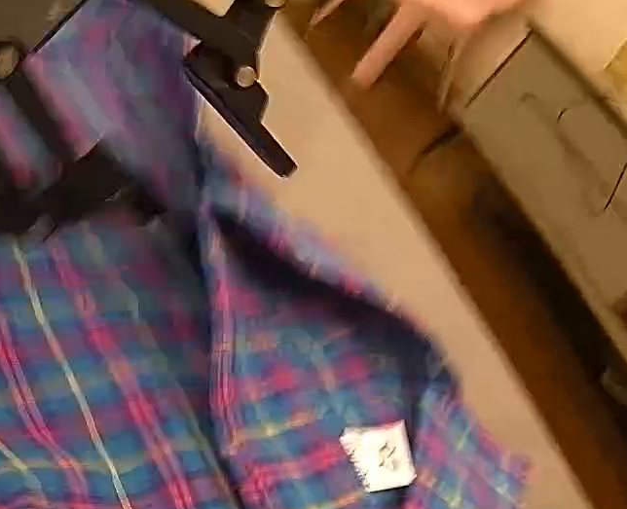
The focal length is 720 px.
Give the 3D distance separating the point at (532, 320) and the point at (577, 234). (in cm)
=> 20.5 centimetres
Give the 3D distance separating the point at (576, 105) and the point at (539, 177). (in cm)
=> 16.6 centimetres
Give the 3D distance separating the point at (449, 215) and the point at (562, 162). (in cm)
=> 28.5 centimetres
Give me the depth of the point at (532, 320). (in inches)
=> 55.5 inches
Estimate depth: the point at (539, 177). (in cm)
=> 140.9 centimetres
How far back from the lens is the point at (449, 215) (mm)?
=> 1556 millimetres
